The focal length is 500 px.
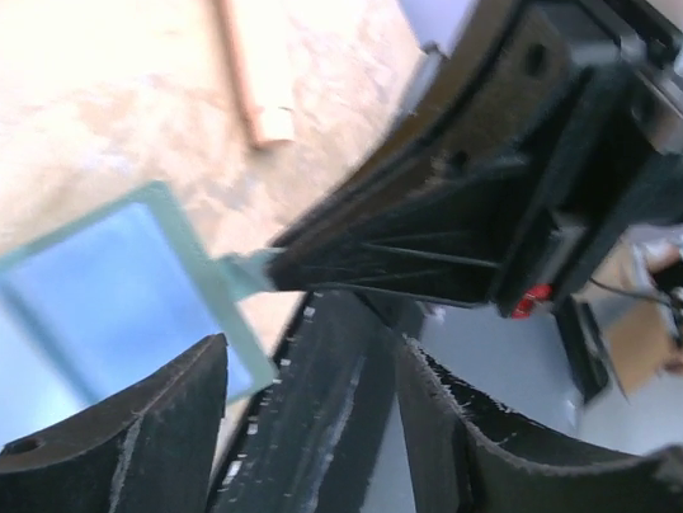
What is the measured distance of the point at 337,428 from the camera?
0.328m

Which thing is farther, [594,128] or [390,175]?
[390,175]

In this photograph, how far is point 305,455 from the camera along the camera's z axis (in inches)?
11.94

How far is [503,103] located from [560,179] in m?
0.027

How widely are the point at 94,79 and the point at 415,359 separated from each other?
223 millimetres

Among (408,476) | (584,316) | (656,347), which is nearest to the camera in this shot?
(408,476)

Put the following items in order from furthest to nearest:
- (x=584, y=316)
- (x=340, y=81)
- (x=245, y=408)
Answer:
(x=584, y=316)
(x=340, y=81)
(x=245, y=408)

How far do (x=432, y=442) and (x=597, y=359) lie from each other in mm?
822

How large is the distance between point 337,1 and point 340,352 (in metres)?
0.324

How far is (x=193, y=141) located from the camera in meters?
0.290

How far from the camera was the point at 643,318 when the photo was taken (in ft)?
2.924

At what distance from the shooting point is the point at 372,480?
0.345 meters

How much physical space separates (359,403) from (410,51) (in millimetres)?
414

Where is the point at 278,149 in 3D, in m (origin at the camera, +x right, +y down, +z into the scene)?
(-0.044, -0.075, 0.350)

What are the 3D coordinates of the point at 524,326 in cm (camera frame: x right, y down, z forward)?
(24.5, 9.4, 66.0)

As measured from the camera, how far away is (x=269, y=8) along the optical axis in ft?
1.058

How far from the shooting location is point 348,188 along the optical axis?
0.165m

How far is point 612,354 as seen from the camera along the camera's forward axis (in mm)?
881

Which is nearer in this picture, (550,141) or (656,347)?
(550,141)

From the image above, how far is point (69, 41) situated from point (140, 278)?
0.132 metres

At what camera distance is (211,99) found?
0.309 m

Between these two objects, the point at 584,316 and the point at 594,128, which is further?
the point at 584,316

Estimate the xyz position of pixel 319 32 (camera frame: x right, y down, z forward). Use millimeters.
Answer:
(-19, -193, 428)
